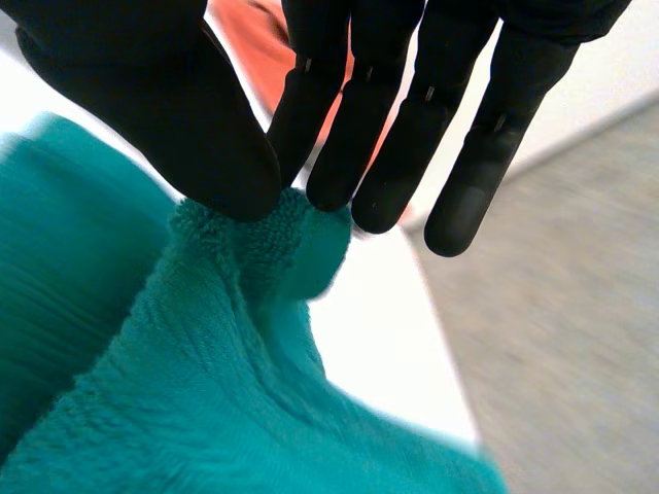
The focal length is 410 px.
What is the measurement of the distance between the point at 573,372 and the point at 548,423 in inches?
3.27

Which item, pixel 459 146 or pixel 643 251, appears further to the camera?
pixel 459 146

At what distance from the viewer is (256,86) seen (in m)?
0.500

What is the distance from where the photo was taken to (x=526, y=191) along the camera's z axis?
79.8cm

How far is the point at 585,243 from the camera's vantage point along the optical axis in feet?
2.218

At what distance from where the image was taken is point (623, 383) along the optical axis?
0.546 metres

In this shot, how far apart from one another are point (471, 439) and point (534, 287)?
0.275 m

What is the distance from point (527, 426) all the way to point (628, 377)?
15.0cm

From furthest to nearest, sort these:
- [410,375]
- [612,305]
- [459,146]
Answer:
1. [459,146]
2. [612,305]
3. [410,375]

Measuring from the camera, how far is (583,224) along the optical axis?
27.35 inches

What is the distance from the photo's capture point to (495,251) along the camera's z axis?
76.9 centimetres

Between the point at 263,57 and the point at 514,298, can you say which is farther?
the point at 514,298

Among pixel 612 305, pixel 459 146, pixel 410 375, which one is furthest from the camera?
pixel 459 146

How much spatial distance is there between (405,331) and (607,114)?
0.596 metres

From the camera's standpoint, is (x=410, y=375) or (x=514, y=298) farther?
(x=514, y=298)

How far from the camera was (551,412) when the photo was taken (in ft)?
1.891

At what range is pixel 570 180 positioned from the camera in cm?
75.6

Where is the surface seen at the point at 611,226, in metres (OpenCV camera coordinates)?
(0.473, -0.028, 0.667)

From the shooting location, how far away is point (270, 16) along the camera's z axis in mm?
593

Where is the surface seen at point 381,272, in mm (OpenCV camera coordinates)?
(81, 42, 592)

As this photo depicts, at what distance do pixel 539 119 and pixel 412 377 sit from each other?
559mm

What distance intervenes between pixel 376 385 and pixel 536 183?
1.982ft

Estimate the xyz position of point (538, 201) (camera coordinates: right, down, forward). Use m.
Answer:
(0.406, -0.081, 0.773)
